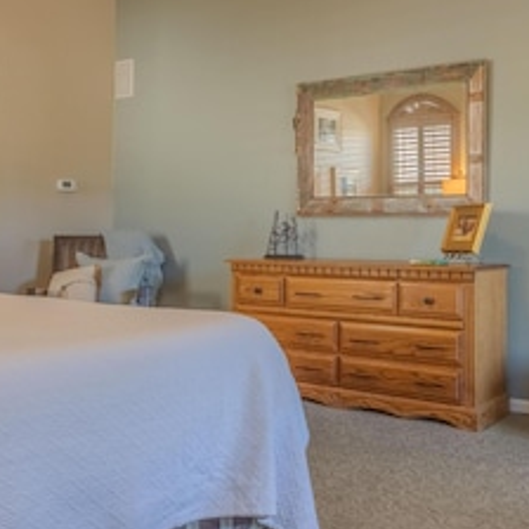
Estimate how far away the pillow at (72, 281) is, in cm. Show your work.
Edge pixels: (47, 283), (99, 283)
Actual span ~ 31.0 cm
Span in the image = 99 - 47 = 52 px
Focal length ~ 700 px
Depth = focal length * actual span / span in the image = 700 * 31.0 / 52 = 417.3 cm
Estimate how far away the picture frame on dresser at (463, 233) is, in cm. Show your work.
Edge pixels: (473, 203), (458, 257)
Actual span ~ 29.5 cm
Span in the image = sqrt((473 - 458)**2 + (257 - 203)**2) = 56 px
Depth = focal length * actual span / span in the image = 700 * 29.5 / 56 = 368.8 cm
